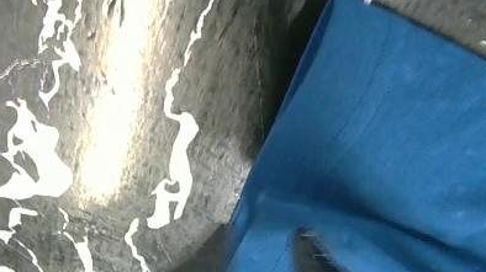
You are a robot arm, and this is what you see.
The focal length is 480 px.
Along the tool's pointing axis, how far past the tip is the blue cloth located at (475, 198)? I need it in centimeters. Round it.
3 cm
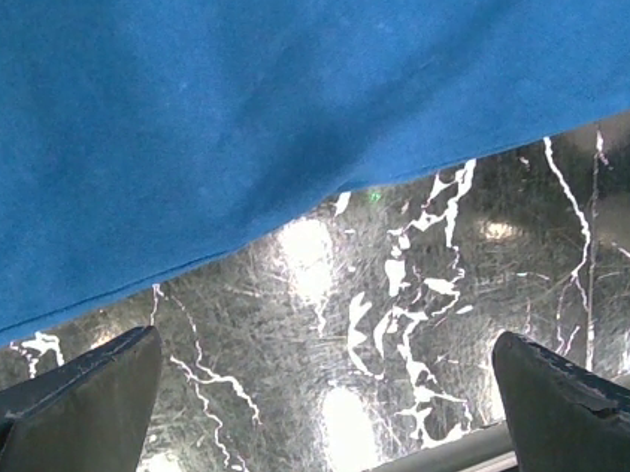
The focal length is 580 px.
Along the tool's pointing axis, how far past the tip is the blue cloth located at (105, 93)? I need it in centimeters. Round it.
6 cm
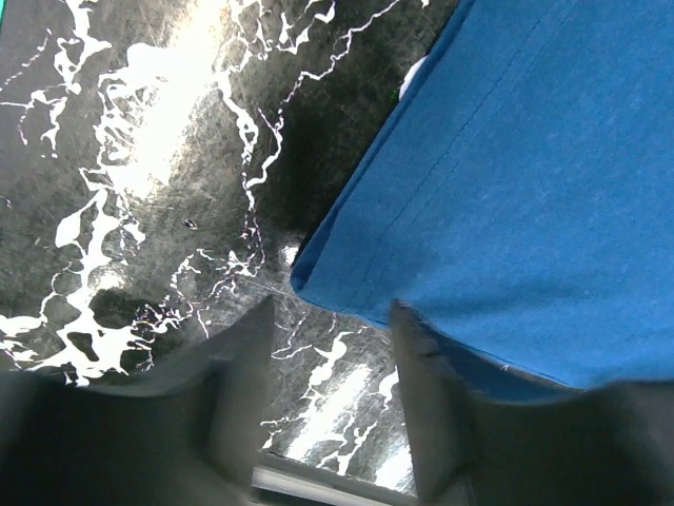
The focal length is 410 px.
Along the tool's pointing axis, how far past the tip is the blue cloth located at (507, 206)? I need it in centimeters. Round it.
3 cm
